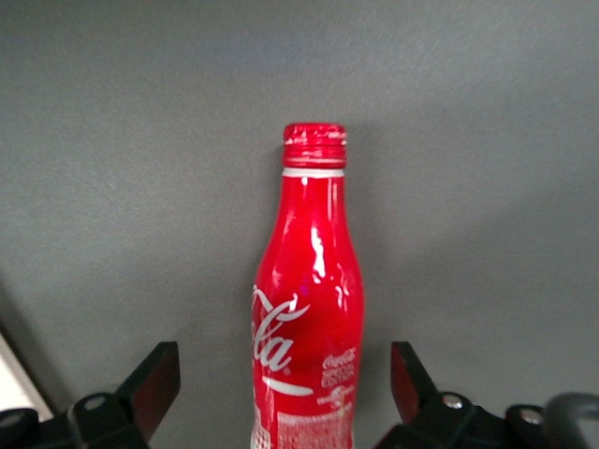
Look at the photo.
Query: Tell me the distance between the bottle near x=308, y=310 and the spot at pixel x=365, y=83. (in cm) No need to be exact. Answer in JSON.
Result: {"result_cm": 11}
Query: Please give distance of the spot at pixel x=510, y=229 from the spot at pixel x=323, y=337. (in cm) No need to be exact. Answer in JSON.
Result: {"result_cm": 12}
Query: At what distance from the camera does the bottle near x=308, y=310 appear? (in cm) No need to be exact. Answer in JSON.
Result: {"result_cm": 14}
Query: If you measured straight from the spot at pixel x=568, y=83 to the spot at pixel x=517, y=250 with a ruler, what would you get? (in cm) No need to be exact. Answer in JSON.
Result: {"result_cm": 9}
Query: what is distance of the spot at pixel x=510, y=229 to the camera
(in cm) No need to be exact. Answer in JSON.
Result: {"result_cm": 19}
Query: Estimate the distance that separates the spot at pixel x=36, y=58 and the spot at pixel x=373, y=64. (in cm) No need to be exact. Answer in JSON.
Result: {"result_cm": 16}
